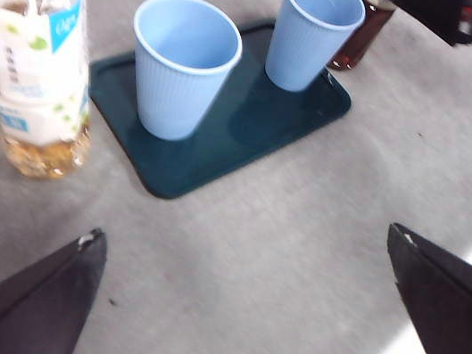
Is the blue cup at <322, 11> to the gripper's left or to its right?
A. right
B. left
A
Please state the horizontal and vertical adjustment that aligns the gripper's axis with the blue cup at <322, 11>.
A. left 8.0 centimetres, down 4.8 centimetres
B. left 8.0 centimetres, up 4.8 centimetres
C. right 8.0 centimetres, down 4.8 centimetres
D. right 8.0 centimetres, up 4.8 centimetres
D
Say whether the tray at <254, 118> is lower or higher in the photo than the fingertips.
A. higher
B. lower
A
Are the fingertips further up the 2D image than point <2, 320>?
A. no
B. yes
B
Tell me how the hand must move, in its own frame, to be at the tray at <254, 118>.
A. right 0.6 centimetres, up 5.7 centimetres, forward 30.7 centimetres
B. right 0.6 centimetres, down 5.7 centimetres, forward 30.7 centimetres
B
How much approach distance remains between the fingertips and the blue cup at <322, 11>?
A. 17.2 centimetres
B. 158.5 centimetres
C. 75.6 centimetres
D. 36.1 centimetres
D
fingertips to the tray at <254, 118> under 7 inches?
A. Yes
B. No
B
